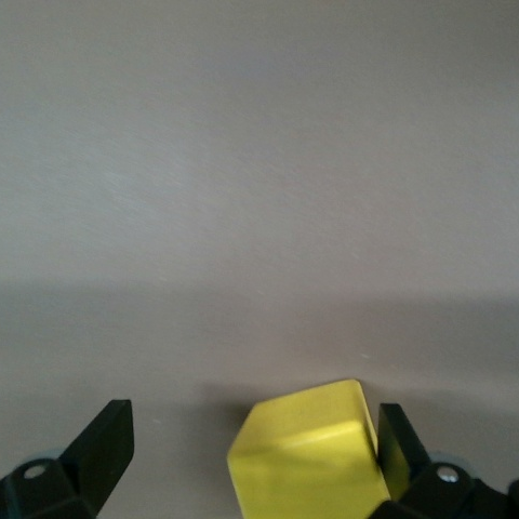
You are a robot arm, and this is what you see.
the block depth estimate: 14 centimeters.
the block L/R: Right.
